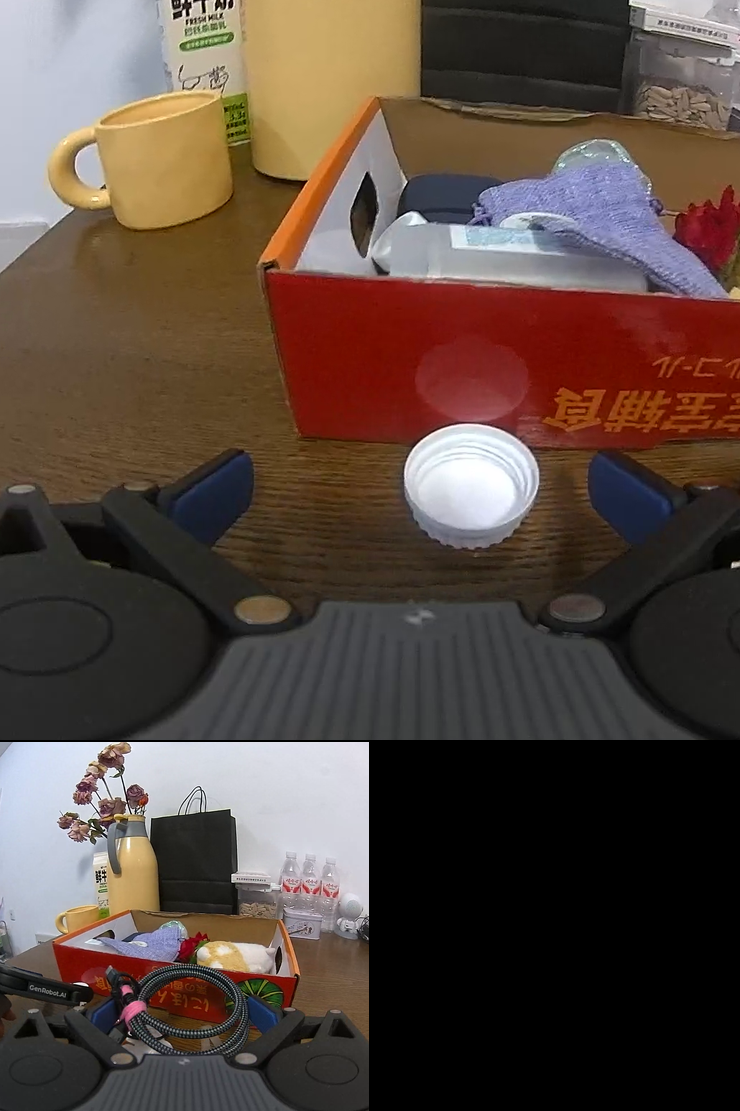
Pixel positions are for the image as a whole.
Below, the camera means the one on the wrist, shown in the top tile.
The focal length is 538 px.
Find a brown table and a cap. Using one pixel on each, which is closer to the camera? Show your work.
Brown table: pixel (102, 345), depth ≈ 23.2 cm
Cap: pixel (472, 496), depth ≈ 15.2 cm
Depths: 15.2 < 23.2
Closer: cap
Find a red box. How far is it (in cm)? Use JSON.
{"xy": [569, 373], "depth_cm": 15.9}
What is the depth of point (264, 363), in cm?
22.3
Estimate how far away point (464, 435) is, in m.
0.170
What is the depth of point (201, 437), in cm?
18.8
